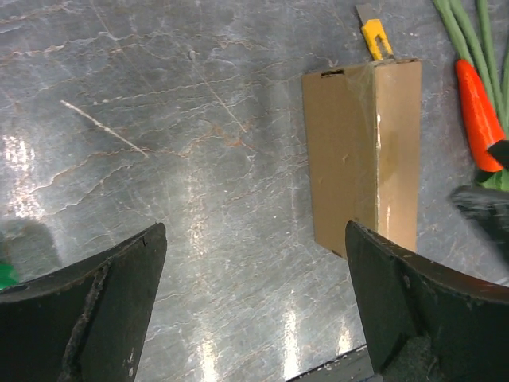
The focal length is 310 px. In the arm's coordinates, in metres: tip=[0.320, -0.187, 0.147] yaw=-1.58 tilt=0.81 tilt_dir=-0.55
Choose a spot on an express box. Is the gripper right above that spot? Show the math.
Express box: at (362, 151)
Where the gripper would land: (180, 187)
Offset right in the picture ≈ 0.130 m
Offset up in the picture ≈ 0.030 m
Picture right, in the arm's axes = (cos(yaw), sin(yaw)) = (cos(-1.58), sin(-1.58)) = (-0.009, -1.000)
Picture up, in the arm's axes = (-sin(yaw), cos(yaw)) = (1.000, -0.009)
Move = offset right × picture right + offset up × picture up = 0.130 × (-0.009, -1.000) + 0.030 × (1.000, -0.009) = (0.029, -0.130) m
Target = tip + move = (0.320, -0.187) + (0.029, -0.130) = (0.349, -0.317) m
Length of the move = √(0.029² + (-0.130)²) = 0.133 m
Lined up (within 0.02 m)? 0.133 ≥ 0.02, so no
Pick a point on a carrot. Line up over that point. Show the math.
Carrot: at (479, 111)
Where the gripper would land: (180, 187)
Offset right in the picture ≈ 0.395 m
Offset up in the picture ≈ 0.071 m
Picture right, in the arm's axes = (cos(yaw), sin(yaw)) = (cos(-1.58), sin(-1.58)) = (-0.009, -1.000)
Picture up, in the arm's axes = (-sin(yaw), cos(yaw)) = (1.000, -0.009)
Move = offset right × picture right + offset up × picture up = 0.395 × (-0.009, -1.000) + 0.071 × (1.000, -0.009) = (0.067, -0.396) m
Target = tip + move = (0.320, -0.187) + (0.067, -0.396) = (0.387, -0.583) m
Length of the move = √(0.067² + (-0.396)²) = 0.402 m
Already lined up (within 0.02 m)? 0.402 ≥ 0.02, so no
